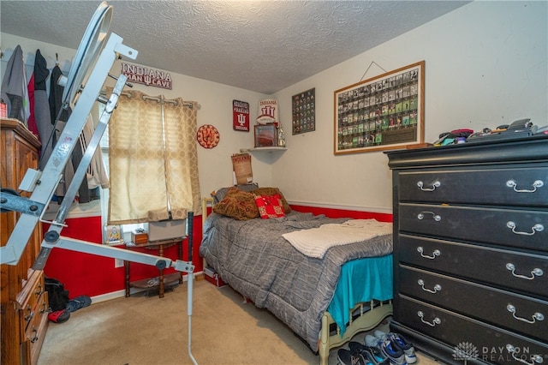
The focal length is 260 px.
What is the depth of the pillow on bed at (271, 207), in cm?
296.5
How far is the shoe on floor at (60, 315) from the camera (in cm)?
215.3
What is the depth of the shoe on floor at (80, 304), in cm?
238.9
